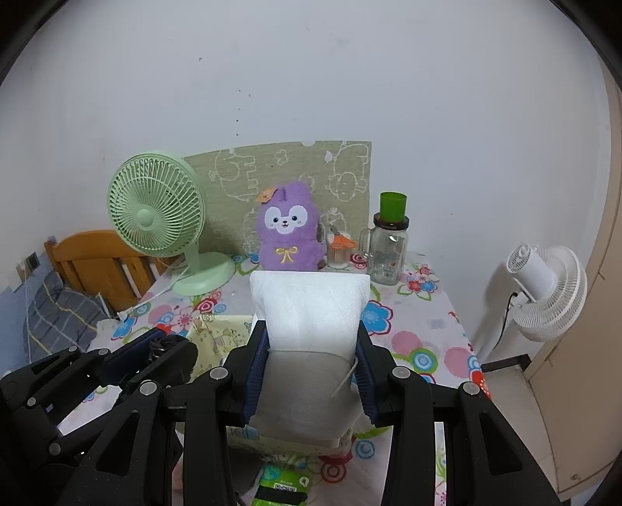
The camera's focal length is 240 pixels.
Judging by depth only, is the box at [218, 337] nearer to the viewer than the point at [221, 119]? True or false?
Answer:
True
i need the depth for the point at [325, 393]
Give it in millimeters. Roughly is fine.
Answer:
Roughly 91 millimeters from the viewpoint.
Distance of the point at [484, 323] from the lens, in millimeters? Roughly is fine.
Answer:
Maybe 726 millimeters.
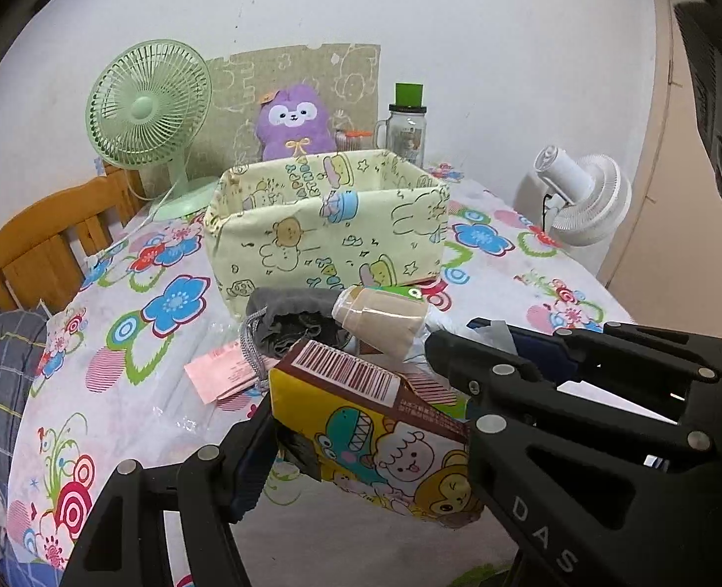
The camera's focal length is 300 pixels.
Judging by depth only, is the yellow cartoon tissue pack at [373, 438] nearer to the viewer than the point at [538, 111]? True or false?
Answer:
True
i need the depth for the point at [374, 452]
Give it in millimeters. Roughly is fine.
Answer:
Roughly 73 millimeters from the viewpoint.
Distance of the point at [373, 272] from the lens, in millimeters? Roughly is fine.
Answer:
Maybe 258 millimeters.
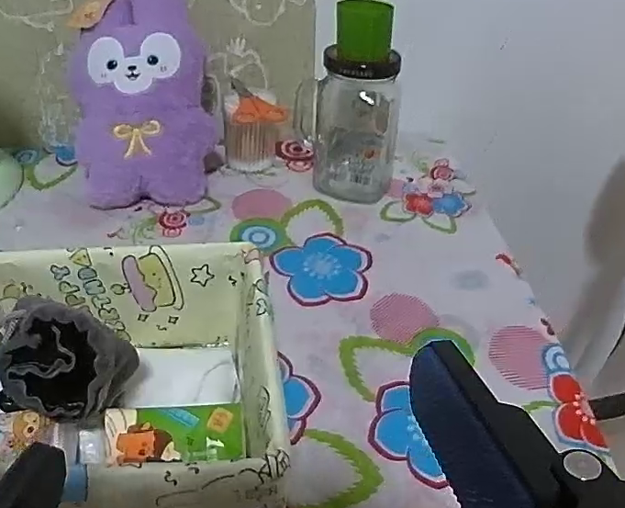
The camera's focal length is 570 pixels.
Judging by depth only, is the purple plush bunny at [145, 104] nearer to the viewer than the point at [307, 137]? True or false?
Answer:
True
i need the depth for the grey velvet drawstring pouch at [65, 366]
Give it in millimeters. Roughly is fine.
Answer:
Roughly 251 millimeters from the viewpoint.
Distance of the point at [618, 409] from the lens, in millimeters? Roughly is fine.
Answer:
Maybe 1193 millimeters.
